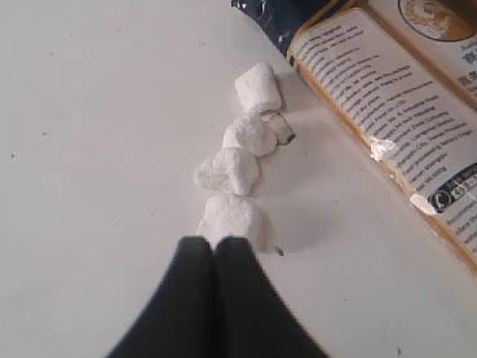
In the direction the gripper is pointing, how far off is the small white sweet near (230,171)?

The small white sweet near (230,171): 0.159 m.

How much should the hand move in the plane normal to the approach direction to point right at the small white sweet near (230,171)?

Shift 0.009 m to the right and 0.053 m down.

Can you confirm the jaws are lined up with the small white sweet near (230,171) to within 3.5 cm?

No

